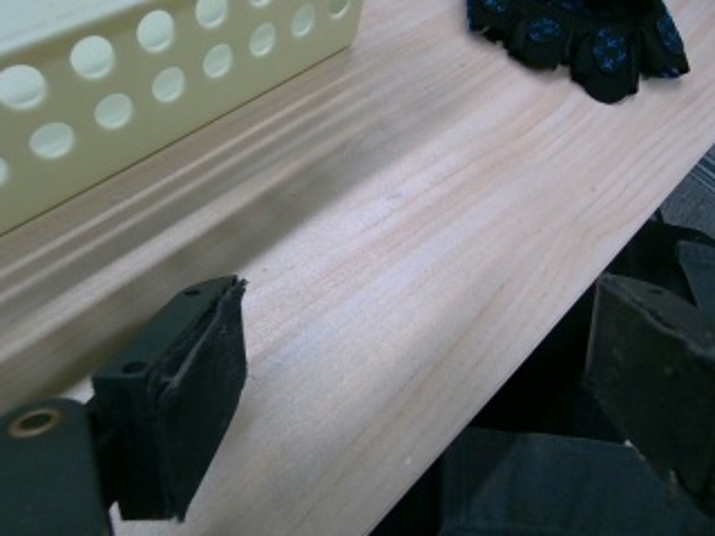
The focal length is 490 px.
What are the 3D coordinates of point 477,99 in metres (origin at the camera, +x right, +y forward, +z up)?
(0.043, 0.171, 0.060)

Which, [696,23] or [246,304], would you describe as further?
[696,23]

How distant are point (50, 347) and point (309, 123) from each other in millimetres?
93

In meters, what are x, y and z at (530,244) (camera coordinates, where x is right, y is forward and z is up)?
(0.053, 0.146, 0.007)

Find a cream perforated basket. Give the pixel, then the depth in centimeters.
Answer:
(132, 77), 11.4 centimeters

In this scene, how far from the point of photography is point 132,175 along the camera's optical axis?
13.6cm

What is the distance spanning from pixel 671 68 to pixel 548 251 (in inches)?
4.10

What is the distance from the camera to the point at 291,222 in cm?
13.7

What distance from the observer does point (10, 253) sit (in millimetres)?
121

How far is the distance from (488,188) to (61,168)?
0.388ft

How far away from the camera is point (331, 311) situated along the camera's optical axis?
0.416 ft

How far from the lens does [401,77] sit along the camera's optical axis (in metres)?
0.170

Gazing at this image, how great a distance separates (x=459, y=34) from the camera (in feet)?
0.611

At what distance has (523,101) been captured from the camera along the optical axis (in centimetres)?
17.5

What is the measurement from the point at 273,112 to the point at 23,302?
0.280ft

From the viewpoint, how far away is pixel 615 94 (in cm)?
18.0

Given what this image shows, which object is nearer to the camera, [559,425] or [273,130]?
[273,130]

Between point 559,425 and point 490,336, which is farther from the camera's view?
point 559,425

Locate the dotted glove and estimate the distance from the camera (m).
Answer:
(579, 30), 0.185 m
